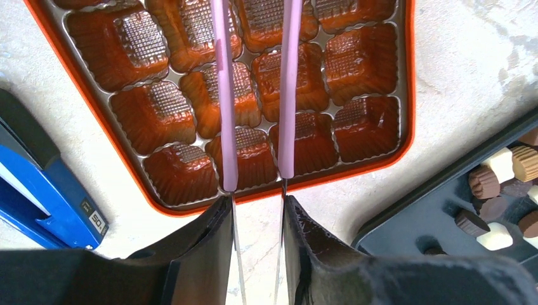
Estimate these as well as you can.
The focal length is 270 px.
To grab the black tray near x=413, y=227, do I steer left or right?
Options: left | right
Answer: right
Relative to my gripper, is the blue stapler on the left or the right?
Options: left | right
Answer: left
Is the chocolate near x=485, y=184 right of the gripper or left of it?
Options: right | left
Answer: right
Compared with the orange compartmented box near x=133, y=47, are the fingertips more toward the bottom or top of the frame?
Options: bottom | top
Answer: bottom
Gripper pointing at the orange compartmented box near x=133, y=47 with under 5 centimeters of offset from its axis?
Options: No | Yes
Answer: No
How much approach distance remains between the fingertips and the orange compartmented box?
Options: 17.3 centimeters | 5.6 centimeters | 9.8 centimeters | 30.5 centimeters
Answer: 9.8 centimeters
